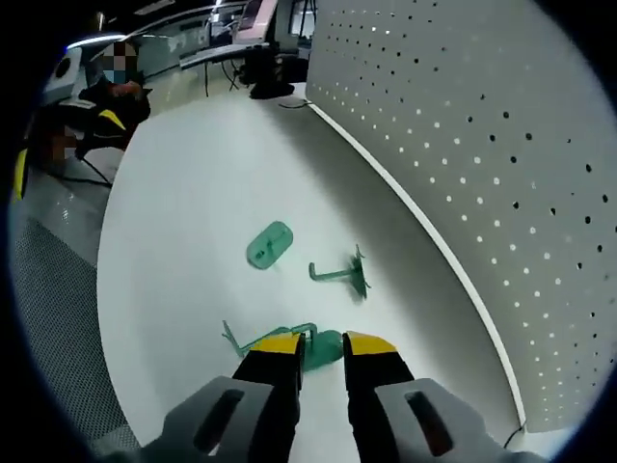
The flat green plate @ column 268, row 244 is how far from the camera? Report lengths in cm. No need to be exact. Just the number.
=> 16
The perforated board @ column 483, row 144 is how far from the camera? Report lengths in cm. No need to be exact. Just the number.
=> 11
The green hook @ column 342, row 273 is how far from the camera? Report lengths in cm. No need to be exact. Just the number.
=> 16
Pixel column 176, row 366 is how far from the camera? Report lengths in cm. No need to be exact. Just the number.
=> 10
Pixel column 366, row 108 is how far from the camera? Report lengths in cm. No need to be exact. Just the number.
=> 22
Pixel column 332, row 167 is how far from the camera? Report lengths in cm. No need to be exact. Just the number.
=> 24
